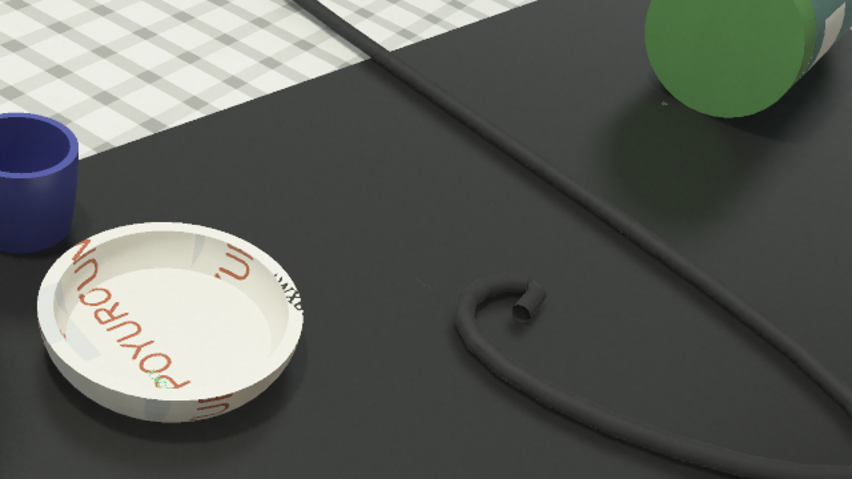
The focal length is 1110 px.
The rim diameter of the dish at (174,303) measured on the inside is 59 mm.
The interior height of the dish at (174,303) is 11 mm.
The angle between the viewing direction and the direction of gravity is 53°.
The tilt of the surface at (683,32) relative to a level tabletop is 90°.
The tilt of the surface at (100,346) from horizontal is 0°.
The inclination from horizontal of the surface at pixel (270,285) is 80°.
